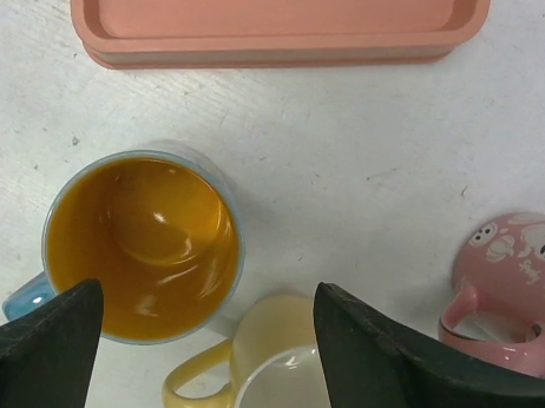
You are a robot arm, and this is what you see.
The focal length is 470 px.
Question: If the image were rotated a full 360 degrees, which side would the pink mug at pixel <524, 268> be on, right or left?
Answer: Right

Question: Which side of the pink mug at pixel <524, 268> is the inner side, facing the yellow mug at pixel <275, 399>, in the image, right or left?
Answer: Left

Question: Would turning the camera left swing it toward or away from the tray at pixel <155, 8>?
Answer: Toward

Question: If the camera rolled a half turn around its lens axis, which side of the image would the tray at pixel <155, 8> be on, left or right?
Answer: Right

